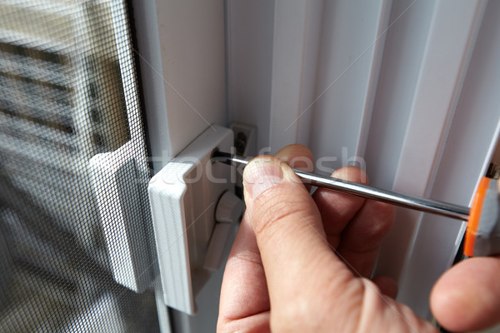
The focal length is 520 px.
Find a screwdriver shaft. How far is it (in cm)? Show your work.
Pixel: (365, 191)
Opposite edges: (212, 156), (467, 214)
Size in pixels = sqrt((467 - 212)^2 + (214 - 156)^2) = 262 px
Real size: about 9.0 cm
Distance from the camera = focal length * real size / size in pixels = 520 * 9.0 / 262 = 17.9 cm
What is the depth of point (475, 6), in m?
0.16
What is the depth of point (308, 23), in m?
0.18
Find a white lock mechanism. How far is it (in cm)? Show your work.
Pixel: (193, 216)
Opposite edges: (177, 309), (210, 127)
Size in pixels = sqrt((210 - 177)^2 + (309 - 127)^2) = 185 px
Real size: about 7.2 cm
Distance from the camera = focal length * real size / size in pixels = 520 * 7.2 / 185 = 20.2 cm
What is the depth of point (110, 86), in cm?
17.4
